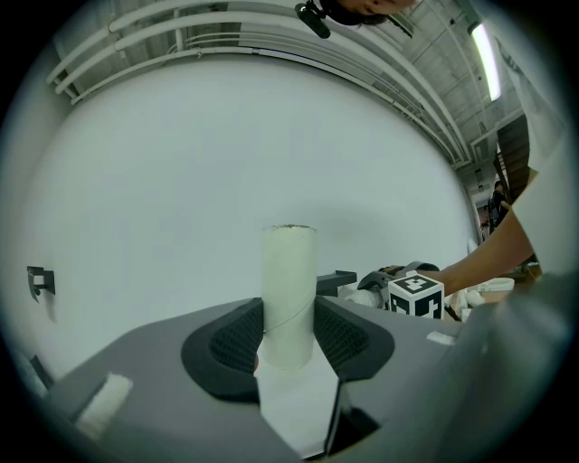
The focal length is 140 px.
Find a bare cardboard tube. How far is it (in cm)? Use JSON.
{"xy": [289, 290], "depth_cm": 10.0}
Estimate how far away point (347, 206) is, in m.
0.42
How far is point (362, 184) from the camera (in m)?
0.47
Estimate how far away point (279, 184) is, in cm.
36.7
